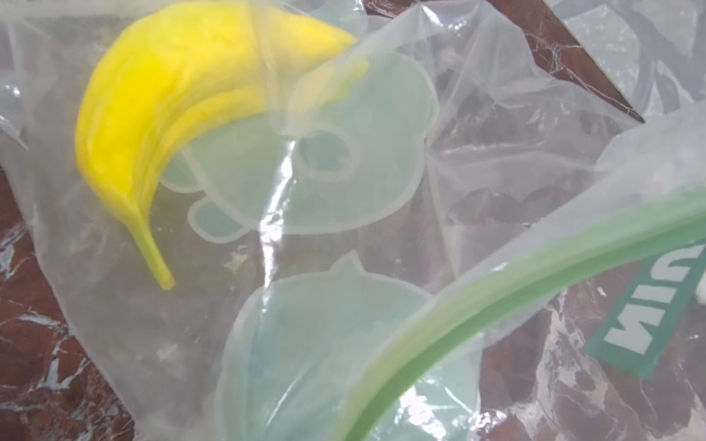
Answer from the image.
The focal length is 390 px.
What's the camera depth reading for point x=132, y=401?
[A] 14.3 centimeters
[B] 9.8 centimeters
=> [A] 14.3 centimeters
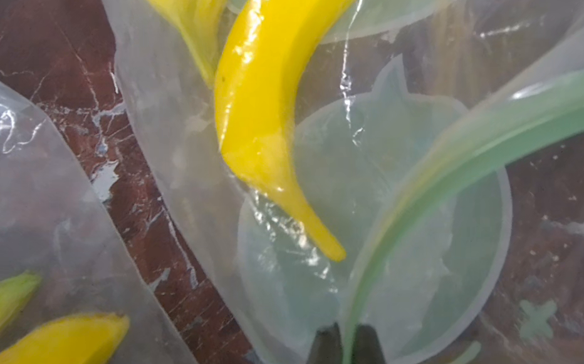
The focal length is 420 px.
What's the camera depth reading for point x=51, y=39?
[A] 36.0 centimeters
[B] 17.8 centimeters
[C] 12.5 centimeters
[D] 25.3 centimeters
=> [D] 25.3 centimeters
